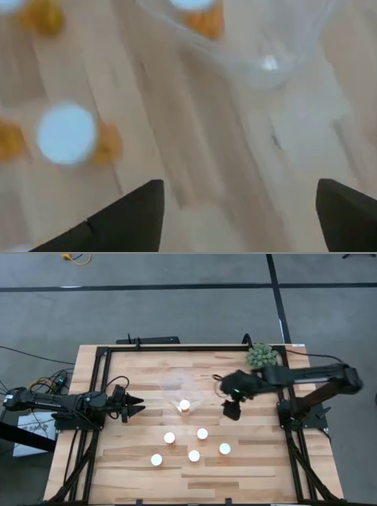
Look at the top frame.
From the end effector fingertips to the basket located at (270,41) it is 9 inches.
